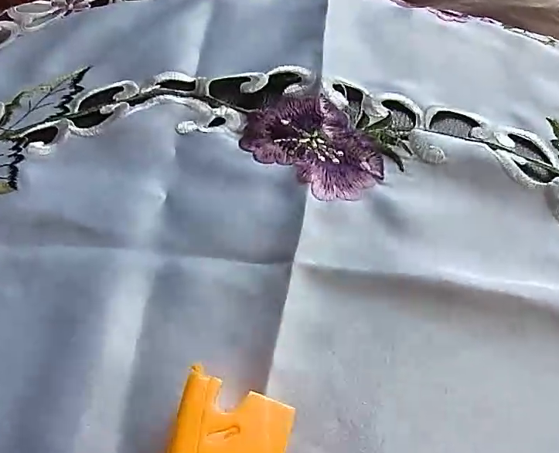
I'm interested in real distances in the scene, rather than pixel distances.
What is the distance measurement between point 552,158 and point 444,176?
6.4 cm

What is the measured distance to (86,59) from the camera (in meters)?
0.240

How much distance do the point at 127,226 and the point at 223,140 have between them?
0.180ft

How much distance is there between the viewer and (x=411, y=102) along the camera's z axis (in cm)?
21.2

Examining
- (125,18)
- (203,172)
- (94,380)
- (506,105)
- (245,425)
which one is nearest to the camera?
(245,425)

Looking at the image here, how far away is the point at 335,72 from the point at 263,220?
0.309 feet

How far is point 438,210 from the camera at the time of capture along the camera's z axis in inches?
6.82

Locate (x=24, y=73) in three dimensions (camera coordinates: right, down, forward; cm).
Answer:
(-13.8, -9.7, 23.7)

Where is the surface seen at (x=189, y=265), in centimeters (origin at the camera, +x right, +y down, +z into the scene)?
(-3.0, 1.3, 15.6)

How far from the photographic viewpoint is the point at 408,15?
0.269 m

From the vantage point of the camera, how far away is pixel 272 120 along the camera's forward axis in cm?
20.0

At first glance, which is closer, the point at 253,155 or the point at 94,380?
the point at 94,380

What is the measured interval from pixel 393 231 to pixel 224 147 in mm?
74

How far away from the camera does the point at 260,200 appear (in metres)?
0.173

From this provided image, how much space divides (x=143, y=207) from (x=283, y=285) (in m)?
0.061

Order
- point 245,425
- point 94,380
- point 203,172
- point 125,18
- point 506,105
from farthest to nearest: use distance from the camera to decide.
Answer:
point 125,18 > point 506,105 > point 203,172 > point 94,380 > point 245,425

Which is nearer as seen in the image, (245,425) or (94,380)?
(245,425)

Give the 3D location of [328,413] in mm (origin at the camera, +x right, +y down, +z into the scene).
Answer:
(15, 52, 126)

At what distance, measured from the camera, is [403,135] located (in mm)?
198

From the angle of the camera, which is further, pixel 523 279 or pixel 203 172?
pixel 203 172

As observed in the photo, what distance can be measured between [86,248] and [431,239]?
0.401 ft

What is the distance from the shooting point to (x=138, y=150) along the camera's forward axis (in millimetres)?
190

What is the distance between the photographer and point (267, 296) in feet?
0.487
